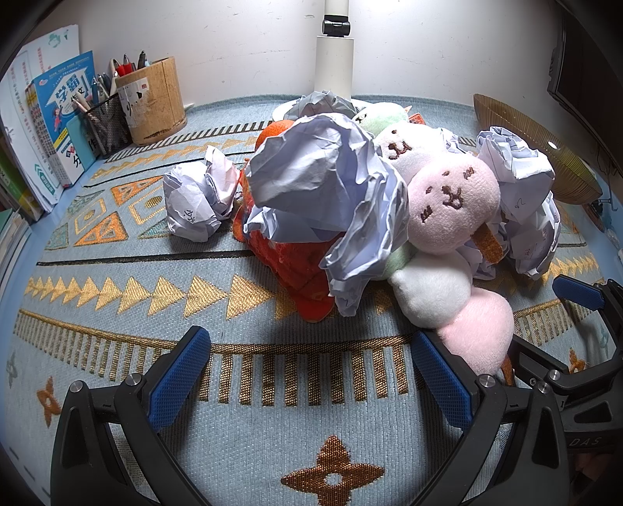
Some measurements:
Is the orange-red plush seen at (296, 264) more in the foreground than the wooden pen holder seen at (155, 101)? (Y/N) Y
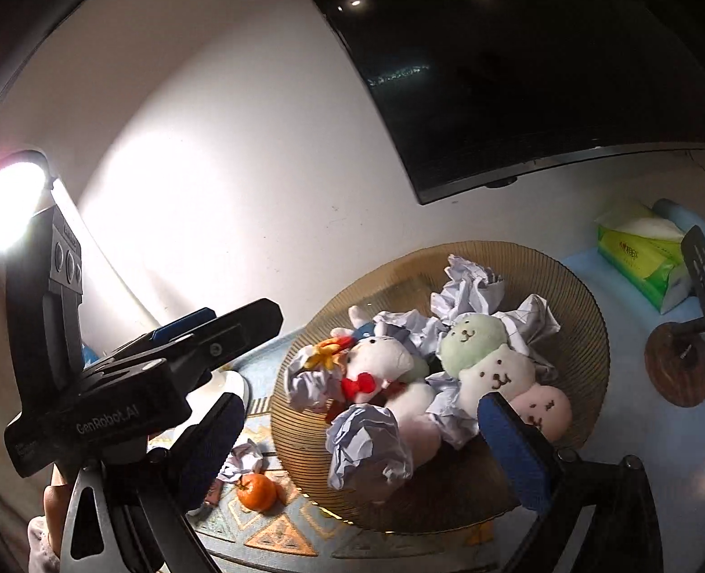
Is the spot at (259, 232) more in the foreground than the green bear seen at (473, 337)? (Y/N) N
